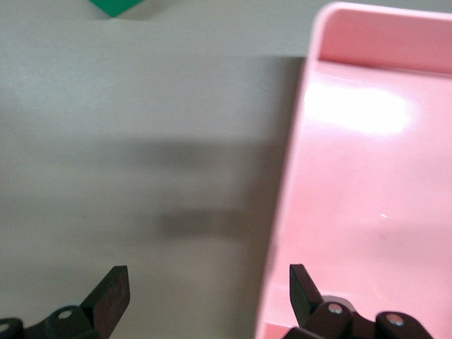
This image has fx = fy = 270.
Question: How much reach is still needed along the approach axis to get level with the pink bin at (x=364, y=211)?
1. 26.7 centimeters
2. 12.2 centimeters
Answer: 2

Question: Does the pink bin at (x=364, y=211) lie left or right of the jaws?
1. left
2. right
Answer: 2

